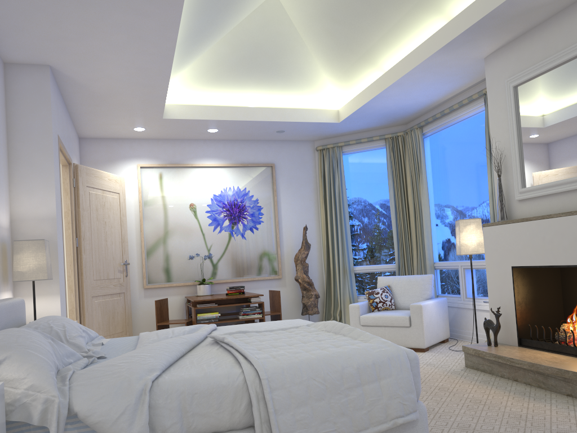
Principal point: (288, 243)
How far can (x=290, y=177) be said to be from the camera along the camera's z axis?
645 centimetres

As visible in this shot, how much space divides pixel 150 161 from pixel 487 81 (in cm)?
377

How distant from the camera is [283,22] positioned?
191 inches

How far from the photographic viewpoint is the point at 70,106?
4.65 m

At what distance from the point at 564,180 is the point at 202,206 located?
3.97 m

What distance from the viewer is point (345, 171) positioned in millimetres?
6467

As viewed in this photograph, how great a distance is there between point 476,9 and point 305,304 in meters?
3.72

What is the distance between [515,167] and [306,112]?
2.56 m

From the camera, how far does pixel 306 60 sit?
17.3 feet

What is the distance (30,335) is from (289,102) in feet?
14.4

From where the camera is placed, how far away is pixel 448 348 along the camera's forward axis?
478 cm

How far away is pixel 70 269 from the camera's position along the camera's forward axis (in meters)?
4.75

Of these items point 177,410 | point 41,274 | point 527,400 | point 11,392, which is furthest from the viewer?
point 41,274

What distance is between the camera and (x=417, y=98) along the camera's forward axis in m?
5.09

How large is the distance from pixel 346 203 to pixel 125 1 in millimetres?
3936

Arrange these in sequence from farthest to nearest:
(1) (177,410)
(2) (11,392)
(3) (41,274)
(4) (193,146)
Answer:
(4) (193,146) → (3) (41,274) → (1) (177,410) → (2) (11,392)

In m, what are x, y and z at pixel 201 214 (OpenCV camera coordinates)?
(-1.06, -0.35, 6.07)

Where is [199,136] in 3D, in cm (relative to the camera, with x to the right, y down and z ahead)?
(-106, -128, 597)

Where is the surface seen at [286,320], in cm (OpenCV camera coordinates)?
(-1, 55, 355)

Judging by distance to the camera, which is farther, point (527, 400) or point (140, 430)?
point (527, 400)

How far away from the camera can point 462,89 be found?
16.1 ft

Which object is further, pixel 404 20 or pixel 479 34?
pixel 404 20

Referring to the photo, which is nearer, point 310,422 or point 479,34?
point 310,422
